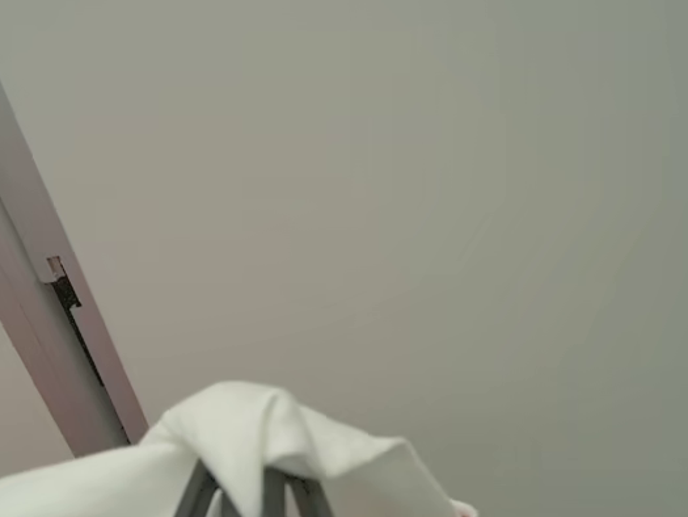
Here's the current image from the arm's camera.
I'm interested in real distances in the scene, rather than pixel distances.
The distance separating pixel (173,113) and pixel (402,20) is roughly 0.122 m.
The distance separating pixel (236,148) and pixel (169,197) is roughly 0.049 m.
The distance separating pixel (456,51) and pixel (186,186) is roughly 0.152 m.
